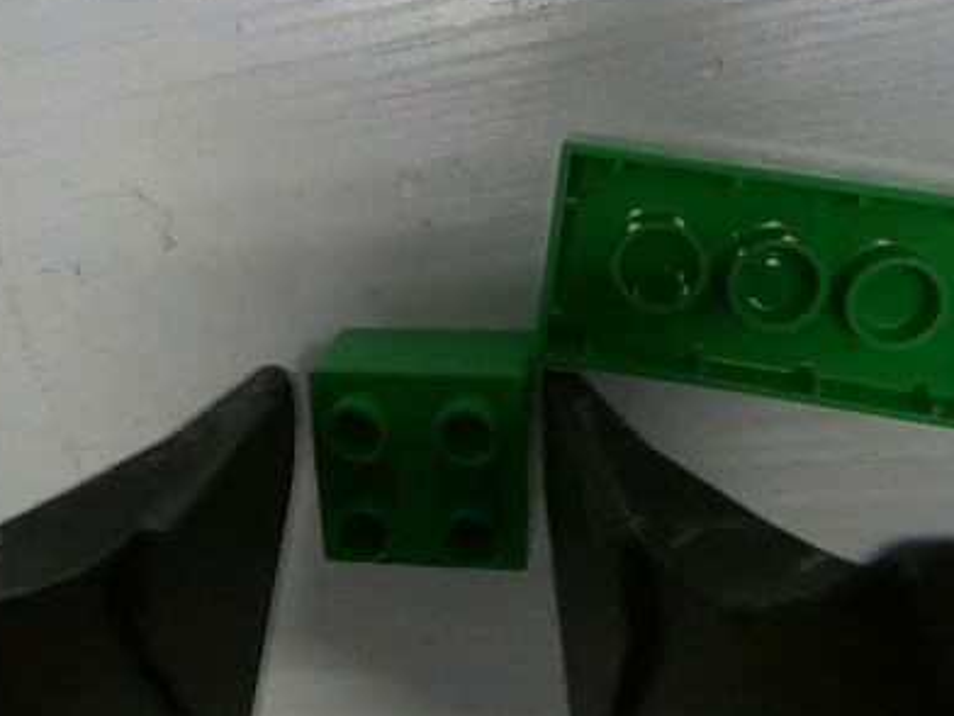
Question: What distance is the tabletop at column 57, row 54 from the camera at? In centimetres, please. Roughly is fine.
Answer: 15cm

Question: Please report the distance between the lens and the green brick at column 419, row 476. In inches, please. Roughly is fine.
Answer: 5in

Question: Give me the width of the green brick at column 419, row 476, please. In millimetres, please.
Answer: 31mm

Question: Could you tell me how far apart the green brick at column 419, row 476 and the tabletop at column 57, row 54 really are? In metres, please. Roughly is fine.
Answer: 0.09m

